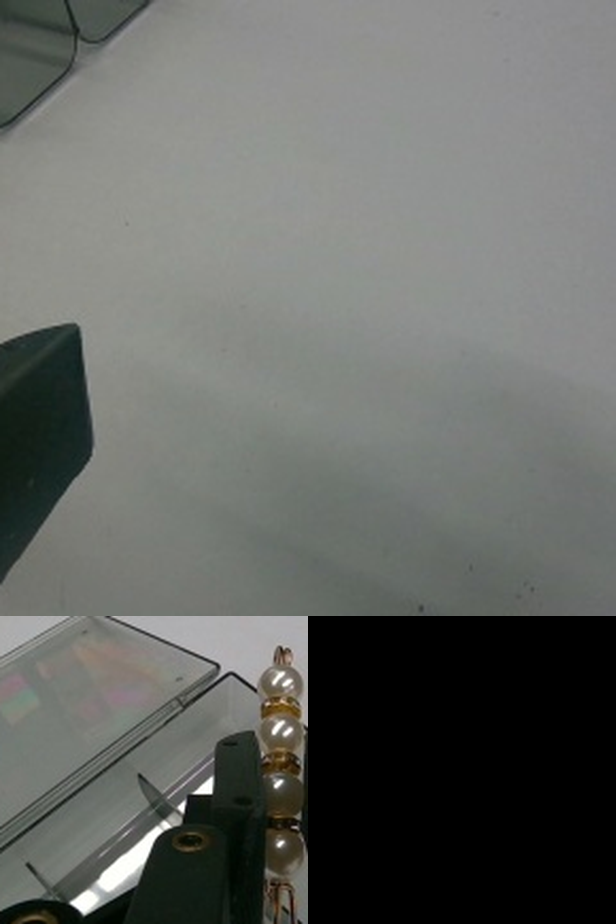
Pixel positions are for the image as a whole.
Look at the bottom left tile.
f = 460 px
How far off is the pearl hair clip at (x=281, y=797) from whoever took this picture?
around 104 mm
Calculate the distance from the pearl hair clip at (x=281, y=797) to the point at (x=37, y=863).
around 133 mm
Which has more distance from the camera: the point at (x=37, y=863) or the point at (x=24, y=727)?
the point at (x=24, y=727)
